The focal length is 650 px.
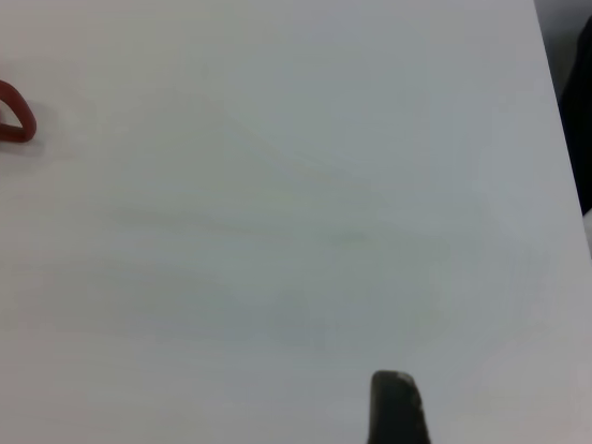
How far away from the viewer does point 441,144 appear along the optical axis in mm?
586

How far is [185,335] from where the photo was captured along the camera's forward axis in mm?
466

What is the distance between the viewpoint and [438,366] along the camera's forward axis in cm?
47.5

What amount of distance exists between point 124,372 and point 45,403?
0.053 m

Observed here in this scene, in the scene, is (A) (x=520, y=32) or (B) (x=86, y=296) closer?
(B) (x=86, y=296)

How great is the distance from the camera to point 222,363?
0.458 m

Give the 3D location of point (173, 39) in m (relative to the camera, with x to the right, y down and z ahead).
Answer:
(-0.115, -0.171, 0.616)

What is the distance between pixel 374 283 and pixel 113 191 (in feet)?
0.723

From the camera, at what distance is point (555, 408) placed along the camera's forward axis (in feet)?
1.535

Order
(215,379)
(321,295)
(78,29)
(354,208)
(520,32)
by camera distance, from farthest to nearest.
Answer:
(520,32), (78,29), (354,208), (321,295), (215,379)

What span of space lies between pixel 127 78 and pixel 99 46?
4.7 centimetres

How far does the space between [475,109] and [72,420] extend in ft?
1.419

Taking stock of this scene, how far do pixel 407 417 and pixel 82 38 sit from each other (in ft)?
1.900

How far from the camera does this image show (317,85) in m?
0.607

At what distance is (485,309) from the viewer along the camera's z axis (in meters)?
0.504

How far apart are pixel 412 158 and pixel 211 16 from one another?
0.790ft

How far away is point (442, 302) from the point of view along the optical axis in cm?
50.2

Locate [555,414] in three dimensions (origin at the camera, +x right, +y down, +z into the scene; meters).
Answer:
(0.183, 0.137, 0.465)

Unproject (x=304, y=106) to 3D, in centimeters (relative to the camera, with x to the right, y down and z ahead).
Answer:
(0.7, -10.4, 59.1)

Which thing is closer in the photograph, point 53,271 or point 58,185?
point 53,271

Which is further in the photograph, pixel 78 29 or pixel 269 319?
pixel 78 29

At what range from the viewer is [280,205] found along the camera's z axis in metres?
0.533

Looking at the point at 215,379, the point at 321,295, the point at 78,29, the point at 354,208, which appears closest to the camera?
the point at 215,379
